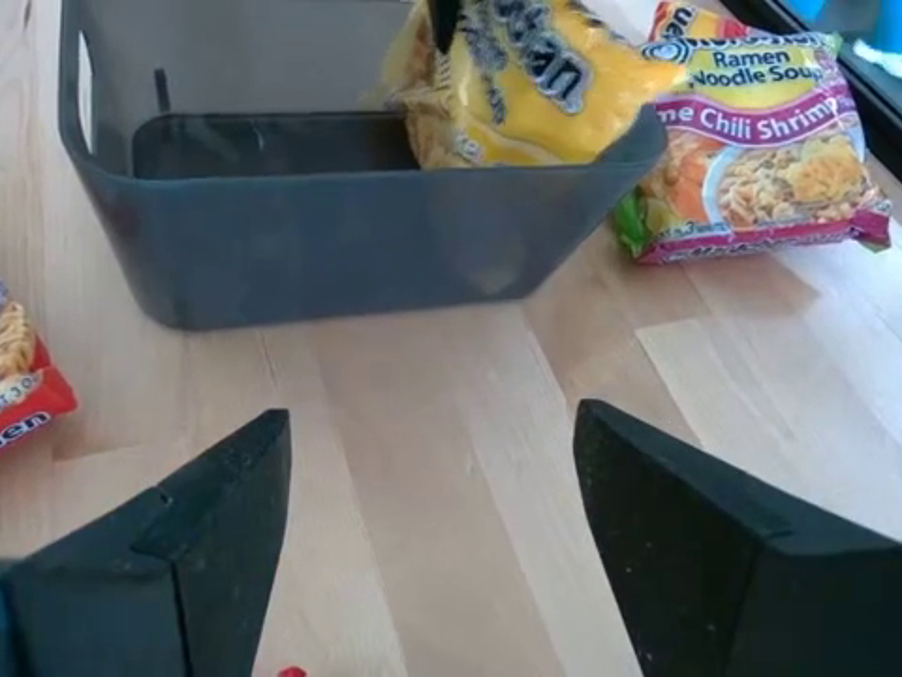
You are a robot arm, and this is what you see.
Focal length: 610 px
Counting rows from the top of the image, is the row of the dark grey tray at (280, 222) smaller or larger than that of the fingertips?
Smaller
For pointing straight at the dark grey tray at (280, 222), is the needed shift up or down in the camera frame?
up
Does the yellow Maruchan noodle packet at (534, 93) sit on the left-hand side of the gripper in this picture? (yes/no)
No
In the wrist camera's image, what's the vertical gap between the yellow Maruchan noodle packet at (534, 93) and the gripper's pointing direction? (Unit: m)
up by 0.062
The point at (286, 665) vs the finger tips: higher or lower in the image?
Lower
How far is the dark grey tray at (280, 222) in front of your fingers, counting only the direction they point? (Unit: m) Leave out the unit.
0.087
